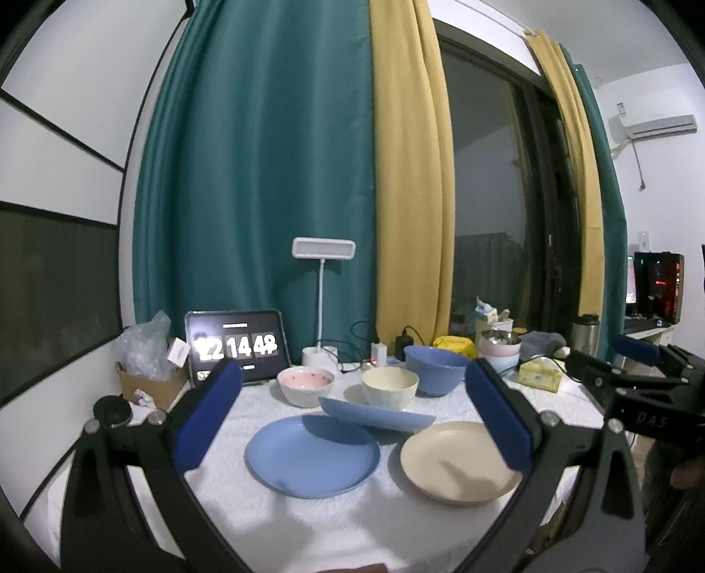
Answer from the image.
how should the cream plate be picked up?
grip it gently by the rim and keep it level so it doesn't slip.
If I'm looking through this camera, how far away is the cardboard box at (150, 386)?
38.5 cm
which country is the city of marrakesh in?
morocco
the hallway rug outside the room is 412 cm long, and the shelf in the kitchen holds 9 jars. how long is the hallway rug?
the hallway rug is 412 cm long.
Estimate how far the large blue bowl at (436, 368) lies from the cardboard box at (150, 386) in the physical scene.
57.0 cm
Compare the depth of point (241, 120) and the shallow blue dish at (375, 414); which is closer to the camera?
the shallow blue dish at (375, 414)
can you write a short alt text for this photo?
a gripper reaches over a white-covered table set with plates and bowls in front of tall curtains.
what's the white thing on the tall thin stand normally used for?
it's a desk lamp, used to light up the table.
